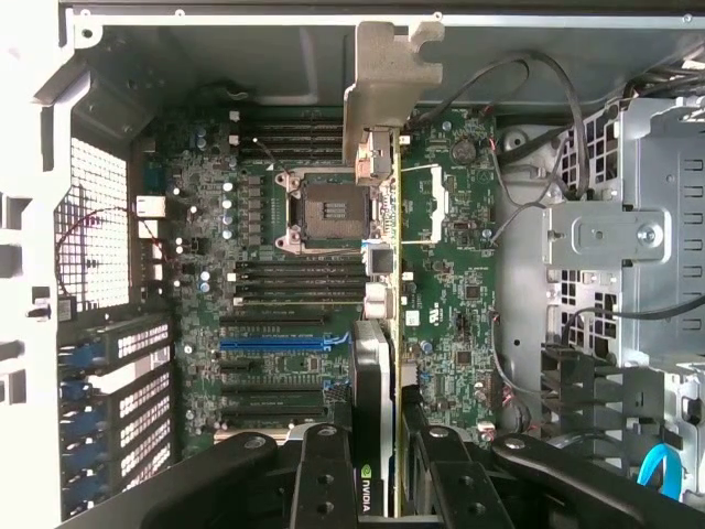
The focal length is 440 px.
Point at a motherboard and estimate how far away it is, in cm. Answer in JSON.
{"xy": [280, 241], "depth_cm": 38.0}
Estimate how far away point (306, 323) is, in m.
0.377
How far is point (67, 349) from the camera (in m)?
0.259
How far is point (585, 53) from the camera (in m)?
0.282
